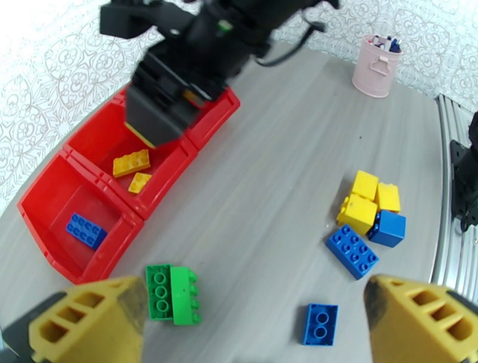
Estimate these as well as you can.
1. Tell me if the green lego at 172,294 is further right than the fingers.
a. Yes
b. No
b. No
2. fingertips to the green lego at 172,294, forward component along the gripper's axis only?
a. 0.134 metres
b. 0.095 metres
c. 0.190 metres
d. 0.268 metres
b. 0.095 metres
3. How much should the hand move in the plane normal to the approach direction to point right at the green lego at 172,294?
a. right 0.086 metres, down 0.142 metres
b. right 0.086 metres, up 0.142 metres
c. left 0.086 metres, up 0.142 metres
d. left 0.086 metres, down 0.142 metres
d. left 0.086 metres, down 0.142 metres
